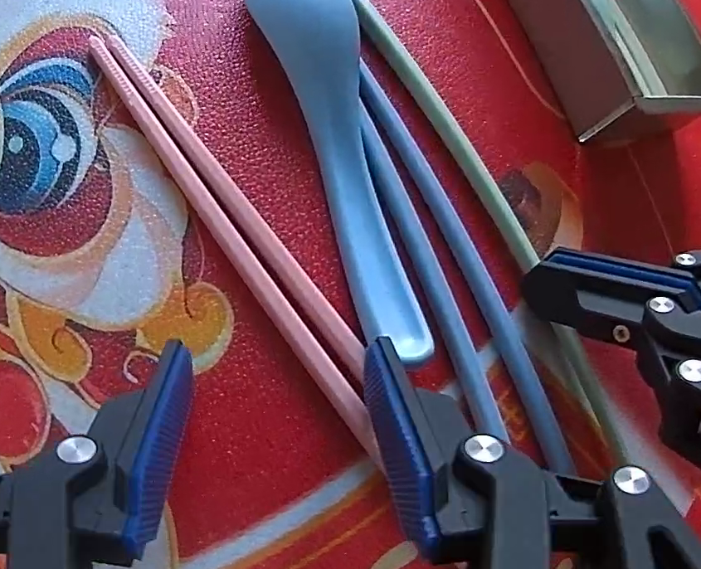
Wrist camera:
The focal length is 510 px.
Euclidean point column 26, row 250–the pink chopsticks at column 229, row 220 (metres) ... 0.059
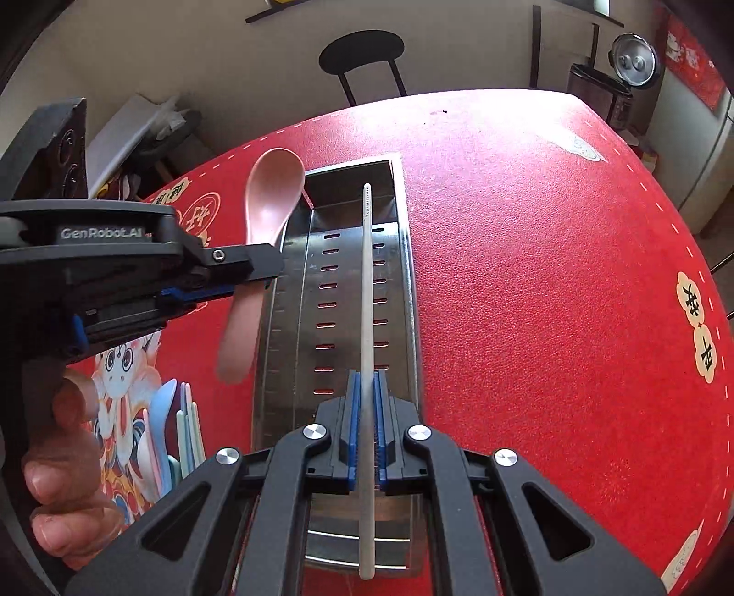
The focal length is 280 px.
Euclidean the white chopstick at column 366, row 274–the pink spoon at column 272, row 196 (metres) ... 0.079
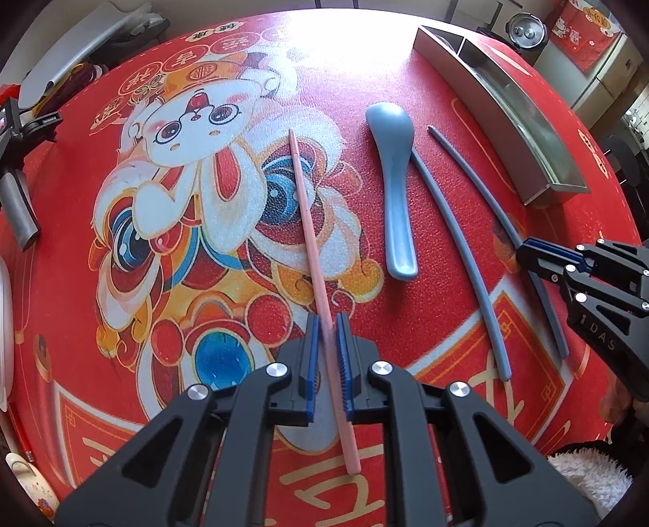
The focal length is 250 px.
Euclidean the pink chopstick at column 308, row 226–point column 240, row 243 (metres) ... 0.041
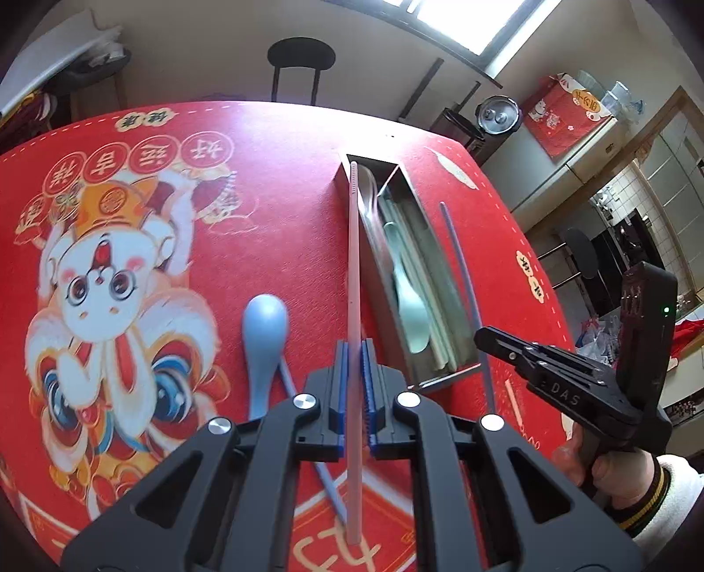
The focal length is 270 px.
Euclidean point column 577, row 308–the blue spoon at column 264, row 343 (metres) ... 3.377
